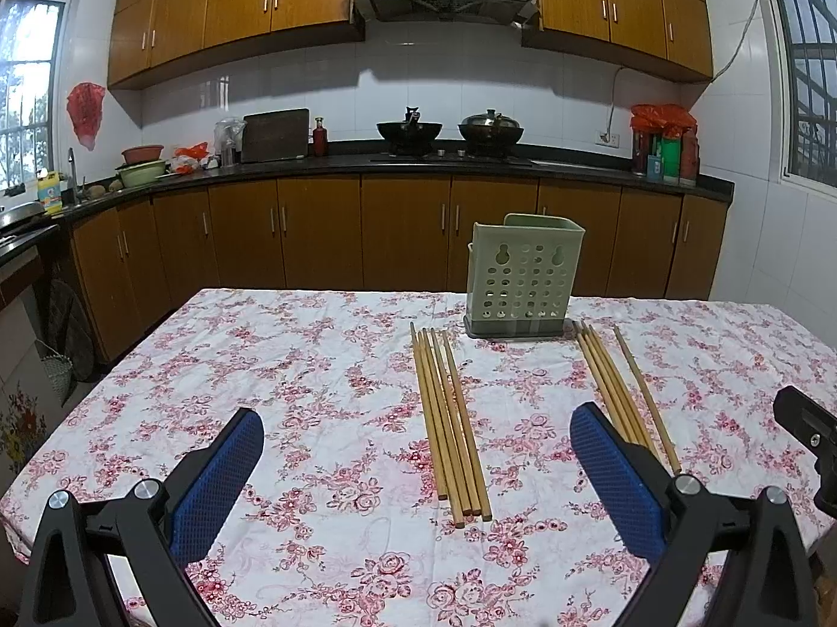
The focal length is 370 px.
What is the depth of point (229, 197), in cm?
152.9
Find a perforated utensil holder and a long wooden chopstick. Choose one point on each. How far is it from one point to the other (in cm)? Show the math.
Perforated utensil holder: at (523, 263), depth ≈ 41.9 cm
Long wooden chopstick: at (456, 379), depth ≈ 37.3 cm
Gap across the image ≈ 15.0 cm
Depth gap = 41.9 − 37.3 = 4.6 cm
Straight-line distance = √(gap across the image² + depth gap²) = √(15.0² + 4.6²) = 15.7 cm
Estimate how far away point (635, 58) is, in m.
1.48
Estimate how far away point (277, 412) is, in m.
0.32
